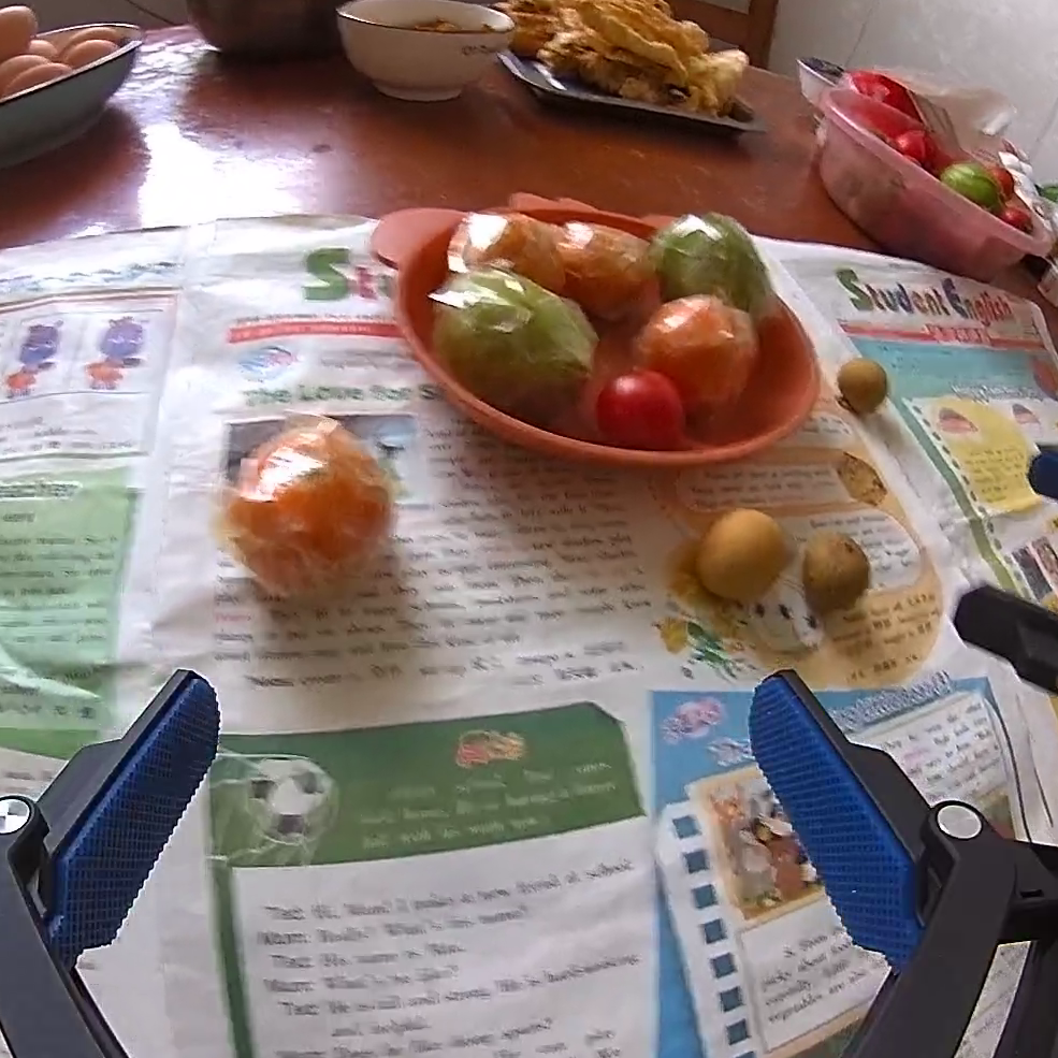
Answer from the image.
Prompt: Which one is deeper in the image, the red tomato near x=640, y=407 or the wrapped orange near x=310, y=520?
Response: The red tomato.

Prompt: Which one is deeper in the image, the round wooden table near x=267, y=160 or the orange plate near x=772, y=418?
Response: The round wooden table.

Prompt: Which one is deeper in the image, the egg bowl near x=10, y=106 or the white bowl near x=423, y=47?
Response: The white bowl.

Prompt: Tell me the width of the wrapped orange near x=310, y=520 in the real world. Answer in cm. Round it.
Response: 4 centimetres.

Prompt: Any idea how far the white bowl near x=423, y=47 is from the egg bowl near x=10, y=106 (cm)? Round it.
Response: 24 centimetres.

